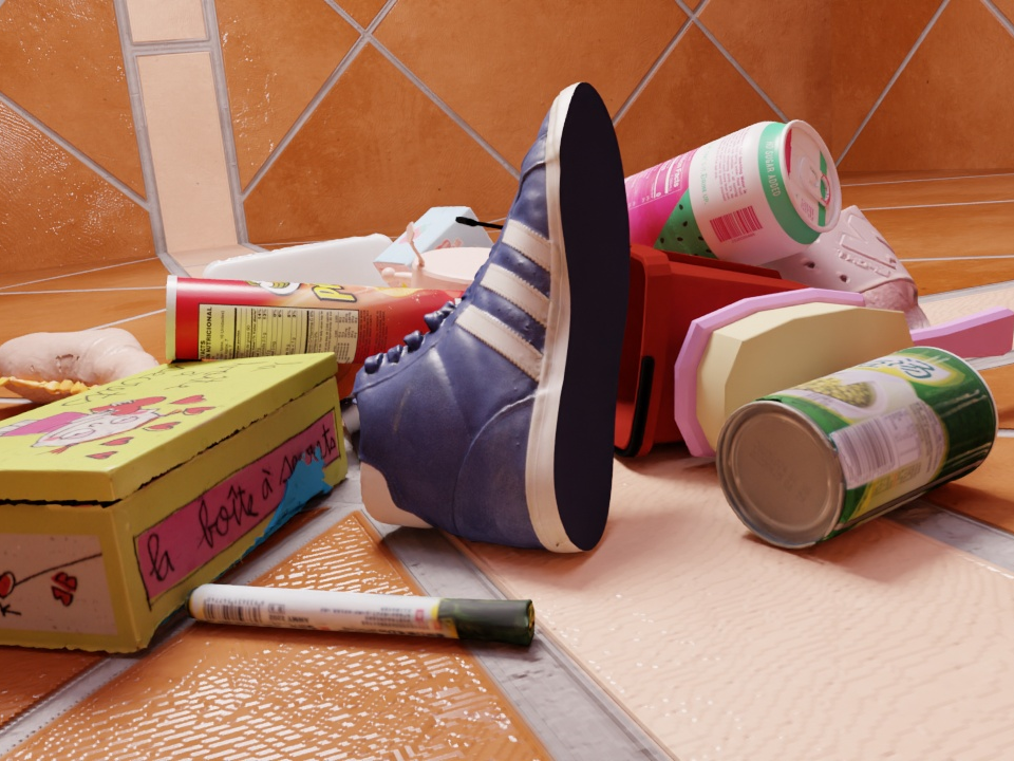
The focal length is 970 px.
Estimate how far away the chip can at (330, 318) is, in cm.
61.8
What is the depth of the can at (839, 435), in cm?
44.3
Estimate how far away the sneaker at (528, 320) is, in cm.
49.0
